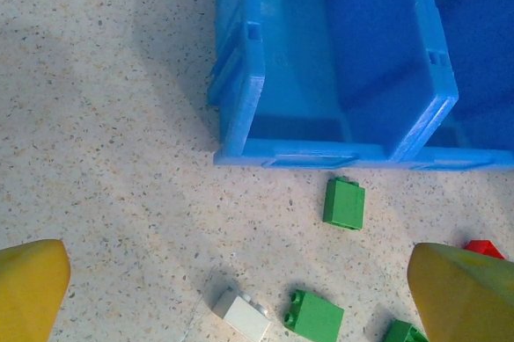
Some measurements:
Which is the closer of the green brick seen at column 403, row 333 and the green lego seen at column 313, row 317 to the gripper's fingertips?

The green lego

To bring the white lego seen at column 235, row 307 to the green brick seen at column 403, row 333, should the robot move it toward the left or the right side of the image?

Right

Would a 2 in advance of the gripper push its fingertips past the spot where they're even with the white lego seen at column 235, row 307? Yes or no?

No

